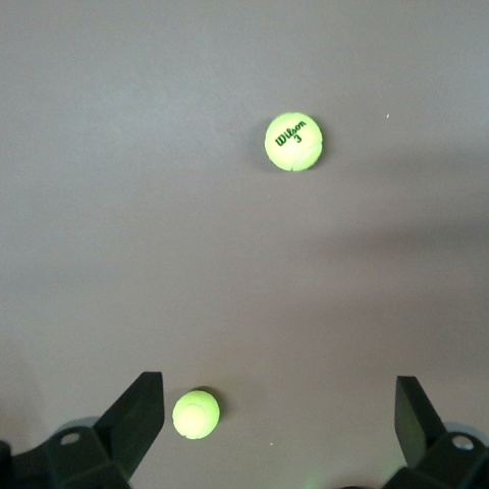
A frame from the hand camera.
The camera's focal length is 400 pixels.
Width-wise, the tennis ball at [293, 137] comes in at 6.5 centimetres.
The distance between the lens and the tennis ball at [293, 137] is 44.7 centimetres.
